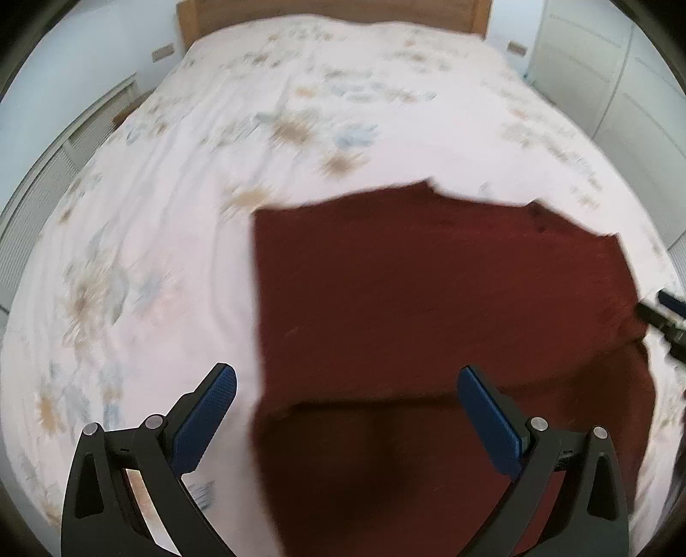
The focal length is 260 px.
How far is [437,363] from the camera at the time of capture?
0.188 m

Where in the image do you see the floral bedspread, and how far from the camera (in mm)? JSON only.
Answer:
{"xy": [150, 256], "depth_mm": 235}

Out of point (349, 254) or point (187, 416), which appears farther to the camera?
point (349, 254)

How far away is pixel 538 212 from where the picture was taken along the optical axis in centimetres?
26.6

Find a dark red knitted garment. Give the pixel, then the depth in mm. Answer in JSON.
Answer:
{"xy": [428, 300], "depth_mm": 212}

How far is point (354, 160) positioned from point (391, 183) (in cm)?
6.0

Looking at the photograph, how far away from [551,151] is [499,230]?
0.387 m

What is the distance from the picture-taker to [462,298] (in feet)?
0.700

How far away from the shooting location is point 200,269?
230 millimetres

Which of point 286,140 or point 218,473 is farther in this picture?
point 286,140

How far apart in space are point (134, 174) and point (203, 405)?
0.462 m

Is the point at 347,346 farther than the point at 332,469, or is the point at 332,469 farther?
the point at 347,346

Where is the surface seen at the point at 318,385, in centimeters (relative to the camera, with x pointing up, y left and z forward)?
(-6.9, 1.8, 17.8)

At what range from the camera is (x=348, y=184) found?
283 millimetres

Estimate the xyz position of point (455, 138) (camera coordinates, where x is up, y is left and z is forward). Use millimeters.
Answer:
(244, -181, 353)

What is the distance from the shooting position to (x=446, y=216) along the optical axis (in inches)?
9.95

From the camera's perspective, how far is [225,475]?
14.9cm

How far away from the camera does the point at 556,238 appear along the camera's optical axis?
9.77 inches

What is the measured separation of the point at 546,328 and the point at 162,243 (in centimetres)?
41.4
